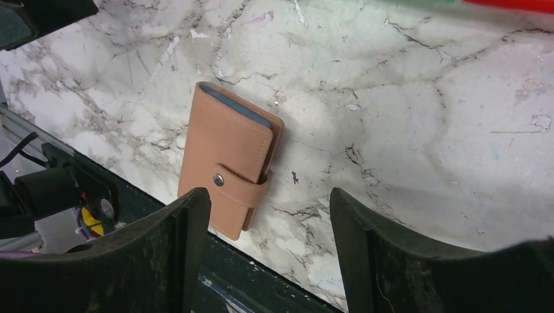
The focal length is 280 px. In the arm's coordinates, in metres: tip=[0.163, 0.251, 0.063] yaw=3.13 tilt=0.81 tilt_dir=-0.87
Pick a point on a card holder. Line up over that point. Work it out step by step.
Card holder: at (233, 134)
Going straight down, the gripper lands at: (313, 168)
Error right in the picture ≈ -0.048 m
Error up in the picture ≈ 0.022 m
Picture right, in the arm's axes = (cos(yaw), sin(yaw)) = (cos(3.13), sin(3.13)) = (-1.000, 0.012)
Picture up, in the arm's axes = (-sin(yaw), cos(yaw)) = (-0.012, -1.000)
Move = error right × picture right + error up × picture up = -0.048 × (-1.000, 0.012) + 0.022 × (-0.012, -1.000) = (0.048, -0.023) m
Goal = tip + move = (0.163, 0.251) + (0.048, -0.023) = (0.211, 0.228) m
Length of the move = √(0.048² + (-0.023)²) = 0.053 m
Lined up to begin with (within 0.02 m)? 0.053 ≥ 0.02, so no
